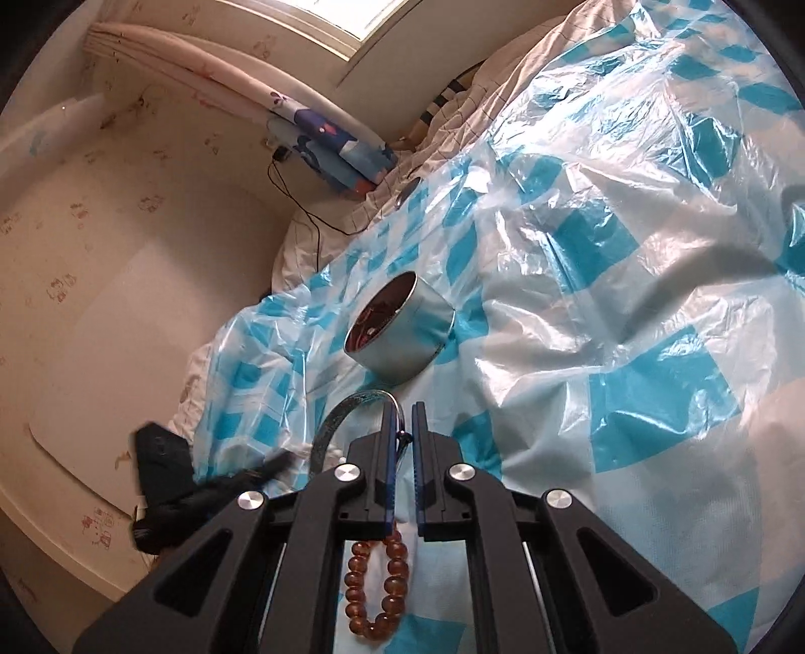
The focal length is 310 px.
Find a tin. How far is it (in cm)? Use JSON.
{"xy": [403, 335], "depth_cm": 24.4}
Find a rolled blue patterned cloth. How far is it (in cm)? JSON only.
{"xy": [337, 151], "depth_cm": 83.7}
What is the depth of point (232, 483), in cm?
19.8
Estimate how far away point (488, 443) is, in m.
0.143
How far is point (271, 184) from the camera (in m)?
1.159
